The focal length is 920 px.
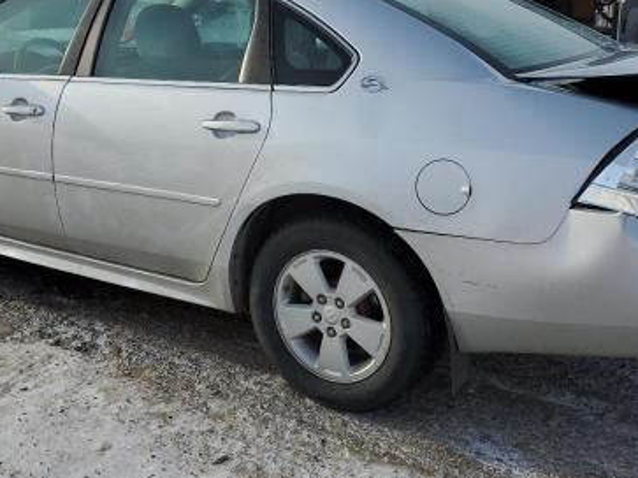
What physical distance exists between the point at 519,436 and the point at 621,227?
2.86ft

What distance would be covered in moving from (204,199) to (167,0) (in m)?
0.85

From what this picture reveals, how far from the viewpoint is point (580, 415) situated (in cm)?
326

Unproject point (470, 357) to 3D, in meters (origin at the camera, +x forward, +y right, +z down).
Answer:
(3.42, 0.54, 0.43)

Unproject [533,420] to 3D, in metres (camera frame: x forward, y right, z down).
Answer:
(3.22, 0.72, 0.61)

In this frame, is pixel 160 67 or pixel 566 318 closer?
pixel 566 318

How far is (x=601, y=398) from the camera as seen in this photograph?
3.38 meters

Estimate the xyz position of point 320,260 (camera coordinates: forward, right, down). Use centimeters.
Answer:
(309, 0, 7)

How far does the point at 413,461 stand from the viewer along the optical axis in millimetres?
2946

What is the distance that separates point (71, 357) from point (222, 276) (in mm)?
756

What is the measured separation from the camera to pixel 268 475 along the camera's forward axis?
112 inches

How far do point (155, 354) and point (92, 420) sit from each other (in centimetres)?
57

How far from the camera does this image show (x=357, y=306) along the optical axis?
3050mm

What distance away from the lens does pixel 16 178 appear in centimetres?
378

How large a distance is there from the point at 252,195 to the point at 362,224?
0.41m

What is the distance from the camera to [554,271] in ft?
8.80

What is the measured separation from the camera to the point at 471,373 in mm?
3567

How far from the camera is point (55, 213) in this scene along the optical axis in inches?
146

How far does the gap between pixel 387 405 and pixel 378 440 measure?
134 mm

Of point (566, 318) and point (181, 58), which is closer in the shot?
point (566, 318)

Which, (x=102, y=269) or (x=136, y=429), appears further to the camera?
(x=102, y=269)
